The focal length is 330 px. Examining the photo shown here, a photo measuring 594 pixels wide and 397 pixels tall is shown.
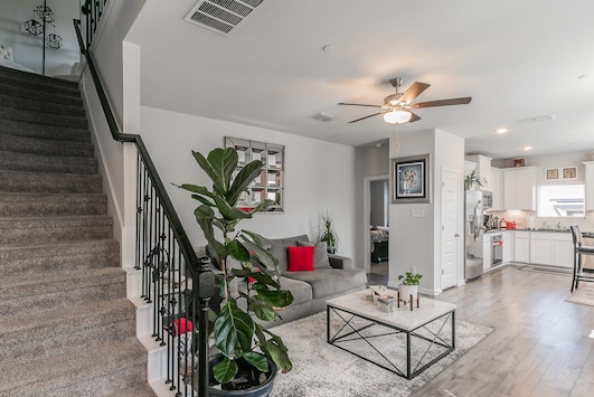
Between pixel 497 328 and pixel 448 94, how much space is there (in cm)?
274

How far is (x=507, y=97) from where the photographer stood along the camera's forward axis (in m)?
4.01

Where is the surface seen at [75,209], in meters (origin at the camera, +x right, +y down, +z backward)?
(-1.93, 0.10, -2.71)

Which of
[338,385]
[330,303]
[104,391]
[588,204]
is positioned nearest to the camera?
[104,391]

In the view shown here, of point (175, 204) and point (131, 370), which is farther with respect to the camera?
point (175, 204)

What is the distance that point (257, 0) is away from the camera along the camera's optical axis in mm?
2068

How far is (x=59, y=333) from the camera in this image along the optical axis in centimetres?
180

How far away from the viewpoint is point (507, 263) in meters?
8.22

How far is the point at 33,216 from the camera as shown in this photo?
2.53m

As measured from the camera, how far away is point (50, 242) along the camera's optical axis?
7.85ft

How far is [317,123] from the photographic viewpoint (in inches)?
201

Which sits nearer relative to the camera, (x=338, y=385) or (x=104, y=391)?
(x=104, y=391)

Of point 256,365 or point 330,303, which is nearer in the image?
point 256,365

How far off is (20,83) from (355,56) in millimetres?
3893

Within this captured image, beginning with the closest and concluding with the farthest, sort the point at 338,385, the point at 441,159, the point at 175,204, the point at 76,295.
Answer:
the point at 76,295, the point at 338,385, the point at 175,204, the point at 441,159

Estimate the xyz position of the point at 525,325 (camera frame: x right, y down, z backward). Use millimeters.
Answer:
(2657, 1498, -4014)

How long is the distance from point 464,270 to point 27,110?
6905mm

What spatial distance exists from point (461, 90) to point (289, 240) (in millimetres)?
3058

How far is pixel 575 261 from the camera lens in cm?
576

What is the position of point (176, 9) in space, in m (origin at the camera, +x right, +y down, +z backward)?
(-0.81, -1.25, -2.14)

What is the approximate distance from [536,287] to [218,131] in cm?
596

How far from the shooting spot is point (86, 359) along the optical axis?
5.71ft

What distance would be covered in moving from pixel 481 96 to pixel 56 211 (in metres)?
4.53
